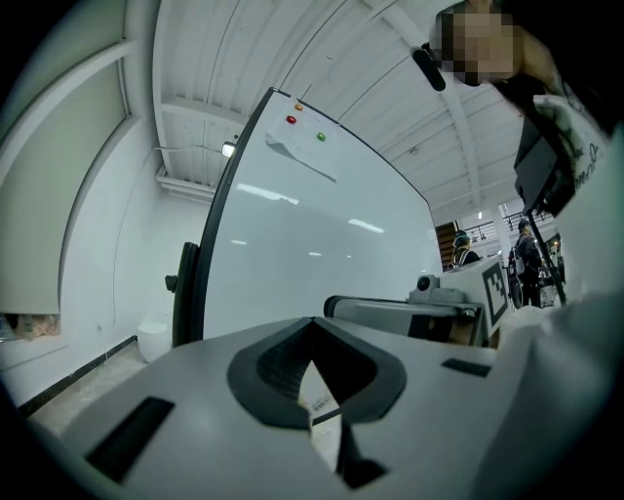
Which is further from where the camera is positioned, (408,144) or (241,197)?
(408,144)

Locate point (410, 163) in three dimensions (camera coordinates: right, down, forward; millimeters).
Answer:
(1505, -1300, 1822)

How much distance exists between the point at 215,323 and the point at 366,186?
496 millimetres

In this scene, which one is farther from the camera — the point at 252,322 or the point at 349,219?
the point at 349,219

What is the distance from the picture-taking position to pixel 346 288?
0.970 feet

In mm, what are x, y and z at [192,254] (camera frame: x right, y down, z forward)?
(-150, 7, 154)

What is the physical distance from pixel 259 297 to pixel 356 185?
382 mm

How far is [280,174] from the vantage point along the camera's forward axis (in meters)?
0.27

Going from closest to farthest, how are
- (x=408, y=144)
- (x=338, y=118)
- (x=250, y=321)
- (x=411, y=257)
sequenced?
(x=250, y=321) < (x=411, y=257) < (x=338, y=118) < (x=408, y=144)

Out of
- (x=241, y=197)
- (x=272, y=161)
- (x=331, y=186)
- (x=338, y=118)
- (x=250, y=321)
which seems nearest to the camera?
(x=250, y=321)

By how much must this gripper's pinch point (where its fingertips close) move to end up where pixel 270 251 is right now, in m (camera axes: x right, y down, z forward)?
(-0.074, -0.049, 0.116)

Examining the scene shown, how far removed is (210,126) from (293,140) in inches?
69.05

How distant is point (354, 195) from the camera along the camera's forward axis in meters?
0.38

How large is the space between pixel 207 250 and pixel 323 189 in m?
0.26

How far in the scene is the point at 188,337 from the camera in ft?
0.43

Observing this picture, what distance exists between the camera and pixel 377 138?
1548 millimetres

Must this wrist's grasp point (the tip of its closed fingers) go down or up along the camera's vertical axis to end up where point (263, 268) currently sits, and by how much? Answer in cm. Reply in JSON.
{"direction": "up", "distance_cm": 2.4}

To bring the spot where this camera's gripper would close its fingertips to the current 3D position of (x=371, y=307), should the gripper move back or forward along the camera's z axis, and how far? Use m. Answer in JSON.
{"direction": "back", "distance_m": 0.018}

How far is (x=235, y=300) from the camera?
0.18 meters

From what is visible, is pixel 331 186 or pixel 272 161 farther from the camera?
pixel 331 186

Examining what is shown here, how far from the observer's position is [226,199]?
0.658ft

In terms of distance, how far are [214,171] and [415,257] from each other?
252.4 centimetres

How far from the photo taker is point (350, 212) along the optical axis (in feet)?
1.16

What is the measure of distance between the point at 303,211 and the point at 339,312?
0.22 metres

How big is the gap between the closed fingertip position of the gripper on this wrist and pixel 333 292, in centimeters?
17.2

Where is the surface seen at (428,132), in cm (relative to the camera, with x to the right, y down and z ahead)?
(146.9, -147.3, 127.9)

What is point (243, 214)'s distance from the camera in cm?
21.2
